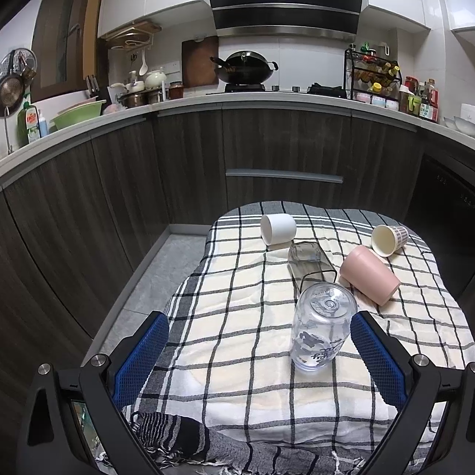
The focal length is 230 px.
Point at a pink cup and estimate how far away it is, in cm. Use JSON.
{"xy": [363, 269], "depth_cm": 37.2}
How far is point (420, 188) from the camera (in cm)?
90.0
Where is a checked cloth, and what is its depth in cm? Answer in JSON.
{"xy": [226, 372], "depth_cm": 27.9}
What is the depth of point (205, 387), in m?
0.26
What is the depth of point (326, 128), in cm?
90.2
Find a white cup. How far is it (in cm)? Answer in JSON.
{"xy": [277, 228], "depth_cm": 47.6}
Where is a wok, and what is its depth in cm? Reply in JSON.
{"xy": [242, 67], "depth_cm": 87.1}
